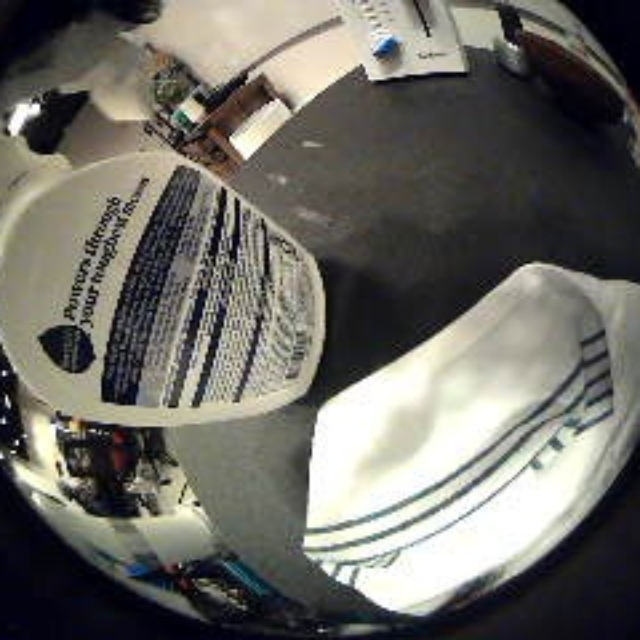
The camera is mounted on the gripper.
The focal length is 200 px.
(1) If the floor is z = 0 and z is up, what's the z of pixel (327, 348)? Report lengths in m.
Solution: 0.000m.
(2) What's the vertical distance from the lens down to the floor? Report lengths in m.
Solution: 0.116m.
